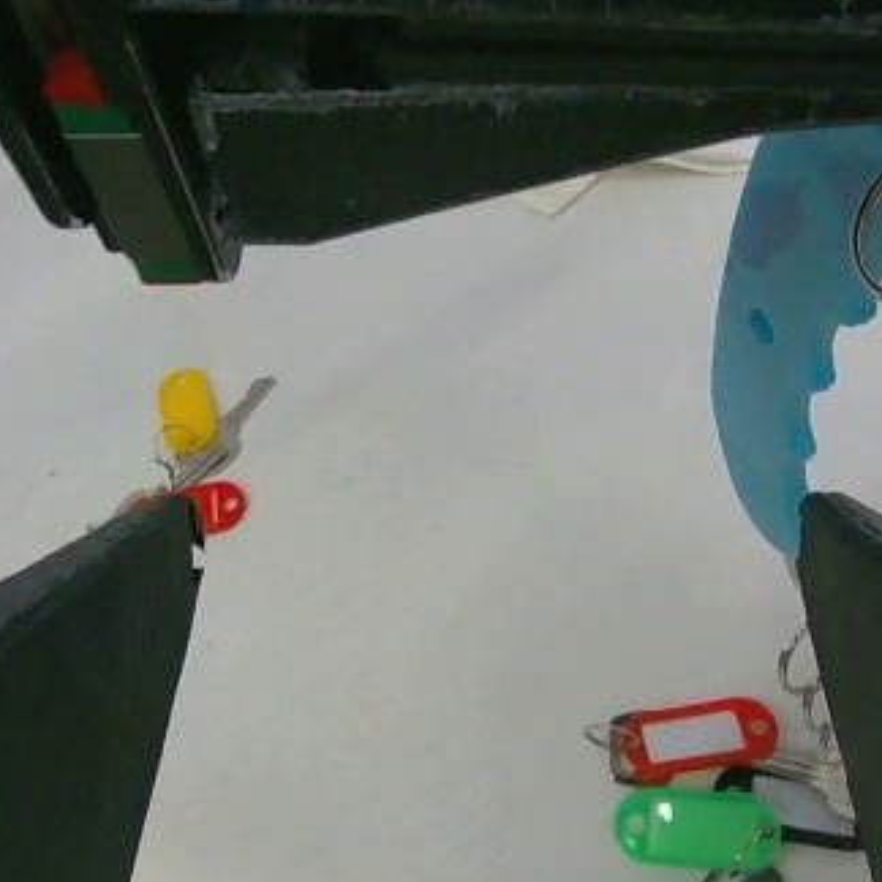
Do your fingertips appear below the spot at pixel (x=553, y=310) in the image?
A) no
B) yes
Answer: B
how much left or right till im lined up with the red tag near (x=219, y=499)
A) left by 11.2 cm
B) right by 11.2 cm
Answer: A
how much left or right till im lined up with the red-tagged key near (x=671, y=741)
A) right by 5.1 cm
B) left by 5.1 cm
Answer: A
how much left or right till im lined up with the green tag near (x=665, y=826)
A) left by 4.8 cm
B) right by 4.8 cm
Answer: B
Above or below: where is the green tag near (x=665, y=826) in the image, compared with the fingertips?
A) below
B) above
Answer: A
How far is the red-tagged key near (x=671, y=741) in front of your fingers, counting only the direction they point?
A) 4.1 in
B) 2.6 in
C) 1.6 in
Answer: C
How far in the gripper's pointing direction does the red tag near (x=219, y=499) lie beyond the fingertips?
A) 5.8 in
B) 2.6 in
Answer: A
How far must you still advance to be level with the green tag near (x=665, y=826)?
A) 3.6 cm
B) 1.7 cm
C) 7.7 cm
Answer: B
